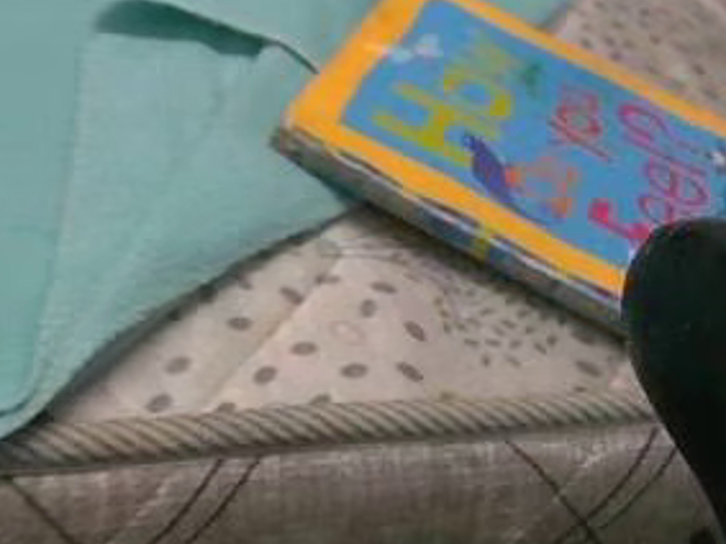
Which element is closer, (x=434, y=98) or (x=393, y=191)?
(x=393, y=191)

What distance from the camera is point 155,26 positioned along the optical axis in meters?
0.393

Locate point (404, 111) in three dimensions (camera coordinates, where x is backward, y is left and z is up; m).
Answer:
(-0.382, -0.015, 0.059)

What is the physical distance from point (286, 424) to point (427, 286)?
0.266 ft

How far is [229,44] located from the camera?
1.301ft

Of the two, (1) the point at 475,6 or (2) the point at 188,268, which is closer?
(2) the point at 188,268

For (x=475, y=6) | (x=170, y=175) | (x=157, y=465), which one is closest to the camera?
(x=157, y=465)

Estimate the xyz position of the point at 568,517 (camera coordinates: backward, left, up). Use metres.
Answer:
(-0.325, -0.060, -0.073)

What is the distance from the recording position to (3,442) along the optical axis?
0.822 ft

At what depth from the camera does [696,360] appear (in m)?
0.095

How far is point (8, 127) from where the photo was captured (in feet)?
1.087

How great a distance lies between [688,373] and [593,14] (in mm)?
456

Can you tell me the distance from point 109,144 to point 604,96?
219 mm

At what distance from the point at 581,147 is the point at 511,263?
0.086m

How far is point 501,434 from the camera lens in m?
0.313

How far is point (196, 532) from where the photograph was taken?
0.275 m

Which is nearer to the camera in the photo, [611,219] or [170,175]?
[170,175]

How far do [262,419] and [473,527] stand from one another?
72 millimetres

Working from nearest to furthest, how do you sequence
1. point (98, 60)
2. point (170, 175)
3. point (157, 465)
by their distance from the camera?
1. point (157, 465)
2. point (170, 175)
3. point (98, 60)

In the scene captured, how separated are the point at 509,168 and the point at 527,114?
45 millimetres

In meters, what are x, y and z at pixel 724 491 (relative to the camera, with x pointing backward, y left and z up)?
(-0.092, -0.030, -0.018)

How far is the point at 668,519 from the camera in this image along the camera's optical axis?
13.49 inches

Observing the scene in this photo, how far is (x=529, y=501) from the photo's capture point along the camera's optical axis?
12.47 inches
